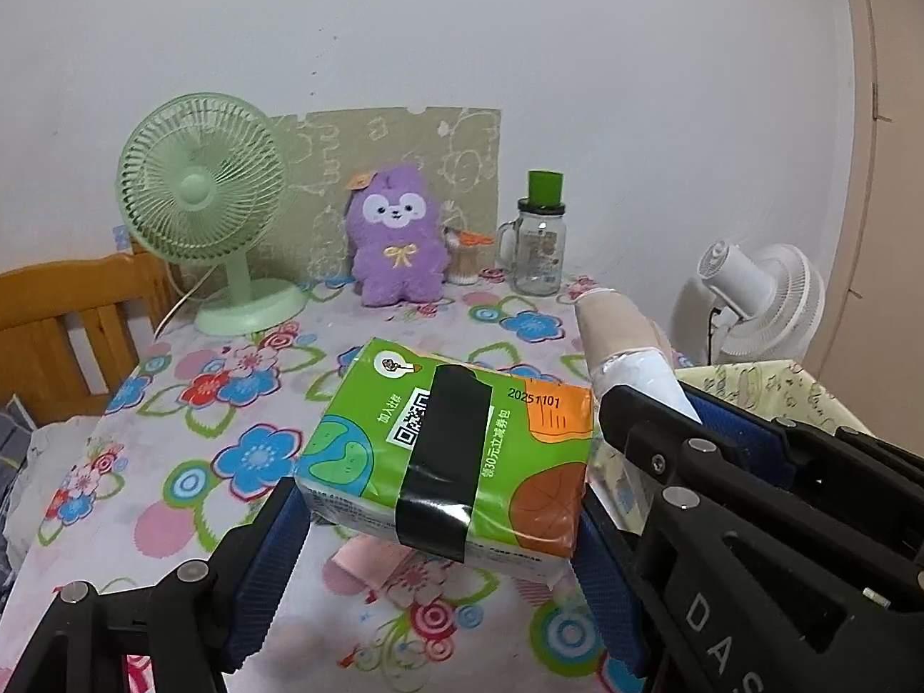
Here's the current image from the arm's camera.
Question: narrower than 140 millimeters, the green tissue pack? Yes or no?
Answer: yes

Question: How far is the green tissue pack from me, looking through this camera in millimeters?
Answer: around 109 millimeters

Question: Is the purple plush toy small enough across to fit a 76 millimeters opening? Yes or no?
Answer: no

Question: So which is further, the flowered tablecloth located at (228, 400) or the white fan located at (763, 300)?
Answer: the white fan

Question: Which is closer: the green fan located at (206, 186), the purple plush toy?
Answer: the green fan

